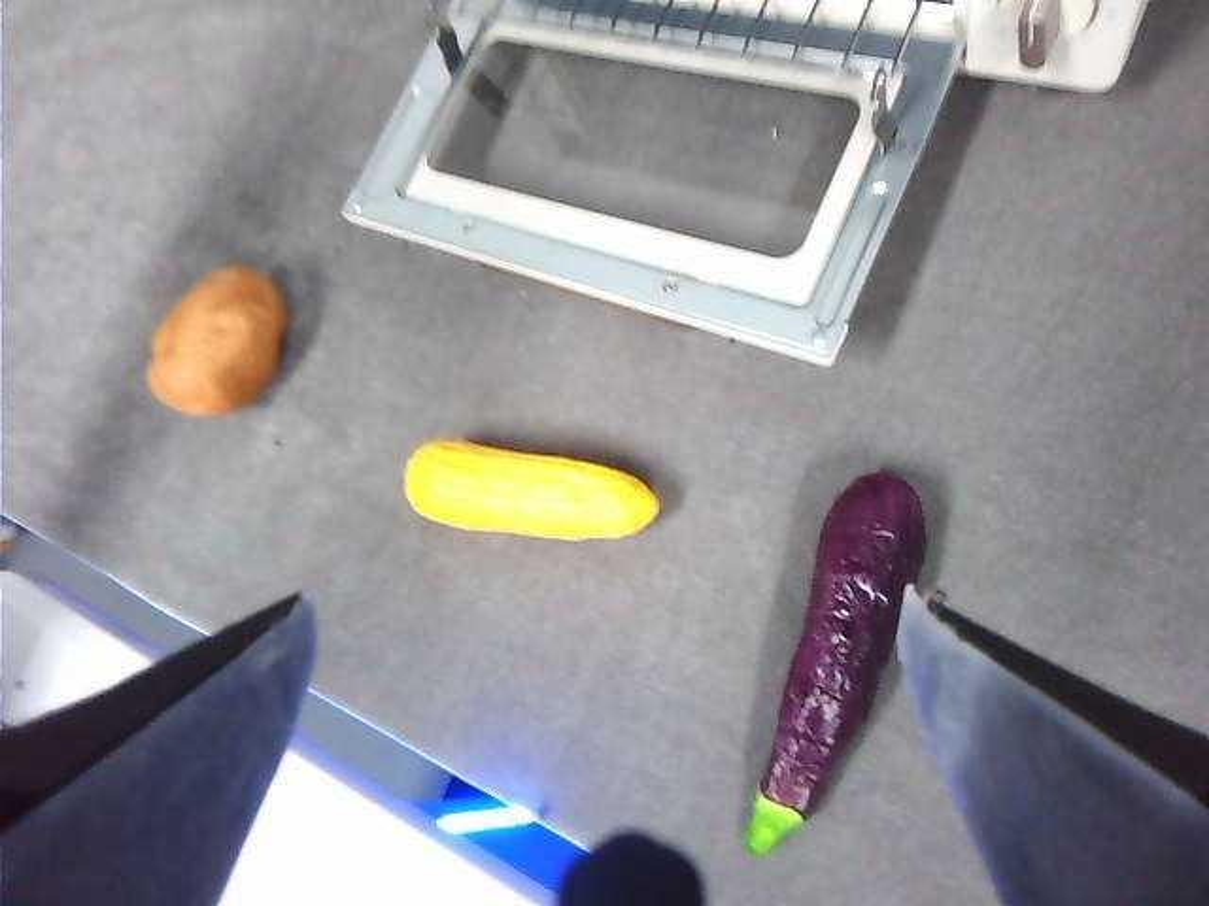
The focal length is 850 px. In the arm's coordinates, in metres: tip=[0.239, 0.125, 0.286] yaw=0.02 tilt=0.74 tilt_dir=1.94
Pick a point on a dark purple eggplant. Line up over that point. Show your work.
Dark purple eggplant: pixel (851, 644)
Spot straight below the gripper: (790, 686)
Error right in the image ≈ 0.026 m
Error up in the image ≈ 0.015 m
Image right, in the arm's axes = (cos(yaw), sin(yaw)) = (cos(0.02), sin(0.02)) = (1.000, 0.020)
Image up, in the arm's axes = (-sin(yaw), cos(yaw)) = (-0.020, 1.000)
Move = error right · image right + error up · image up = 0.026 · (1.000, 0.020) + 0.015 · (-0.020, 1.000) = (0.026, 0.016) m
Goal = tip + move = (0.239, 0.125) + (0.026, 0.016) = (0.265, 0.141) m
Length of the move = √(0.026² + 0.016²) = 0.031 m
Already lined up (within 0.02 m)? 0.031 ≥ 0.02, so no
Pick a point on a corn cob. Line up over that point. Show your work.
Corn cob: pixel (533, 493)
Spot straight below the gripper: (790, 686)
Error right in the image ≈ -0.116 m
Error up in the image ≈ 0.089 m
Image right, in the arm's axes = (cos(yaw), sin(yaw)) = (cos(0.02), sin(0.02)) = (1.000, 0.020)
Image up, in the arm's axes = (-sin(yaw), cos(yaw)) = (-0.020, 1.000)
Move = error right · image right + error up · image up = -0.116 · (1.000, 0.020) + 0.089 · (-0.020, 1.000) = (-0.118, 0.087) m
Goal = tip + move = (0.239, 0.125) + (-0.118, 0.087) = (0.121, 0.212) m
Length of the move = √((-0.118)² + 0.087²) = 0.147 m
Already lined up (within 0.02 m)? 0.147 ≥ 0.02, so no
